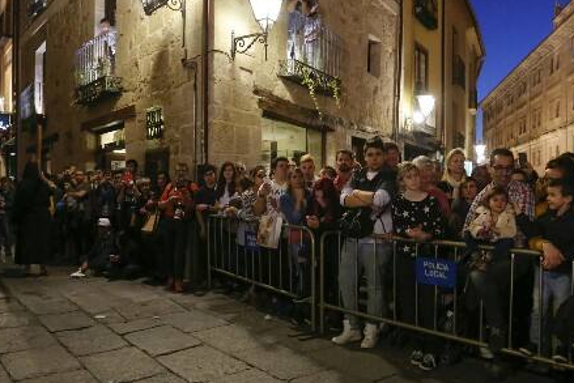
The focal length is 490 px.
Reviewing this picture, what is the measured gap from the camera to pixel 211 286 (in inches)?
297

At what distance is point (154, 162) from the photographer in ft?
35.4

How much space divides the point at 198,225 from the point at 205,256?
512 millimetres

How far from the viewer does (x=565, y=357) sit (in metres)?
3.67

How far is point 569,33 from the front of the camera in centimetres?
3838

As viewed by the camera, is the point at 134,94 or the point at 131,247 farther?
the point at 134,94

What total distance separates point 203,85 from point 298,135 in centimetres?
369

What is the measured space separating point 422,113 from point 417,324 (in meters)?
13.5

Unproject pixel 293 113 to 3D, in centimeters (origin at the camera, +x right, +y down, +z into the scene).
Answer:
(16, -175, 1122)

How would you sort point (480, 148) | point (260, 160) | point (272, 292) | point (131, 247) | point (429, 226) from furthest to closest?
point (480, 148), point (260, 160), point (131, 247), point (272, 292), point (429, 226)

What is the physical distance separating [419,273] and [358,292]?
3.07 ft

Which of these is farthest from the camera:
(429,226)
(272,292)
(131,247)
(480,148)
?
(480,148)

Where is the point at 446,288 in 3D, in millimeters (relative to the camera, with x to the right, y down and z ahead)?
(1515, 918, 4586)

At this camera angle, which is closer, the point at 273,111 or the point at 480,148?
the point at 273,111

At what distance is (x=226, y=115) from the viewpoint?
9691 mm

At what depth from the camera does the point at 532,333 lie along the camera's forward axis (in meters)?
4.01

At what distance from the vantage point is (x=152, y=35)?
11005mm

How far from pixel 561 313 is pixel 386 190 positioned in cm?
204

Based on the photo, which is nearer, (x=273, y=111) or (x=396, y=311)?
(x=396, y=311)

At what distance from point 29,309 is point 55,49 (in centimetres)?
1172

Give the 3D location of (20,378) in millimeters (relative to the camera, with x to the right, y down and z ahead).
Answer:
(-2226, 1569, 4165)

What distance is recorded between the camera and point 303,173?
6.35 metres

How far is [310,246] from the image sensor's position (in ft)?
18.5
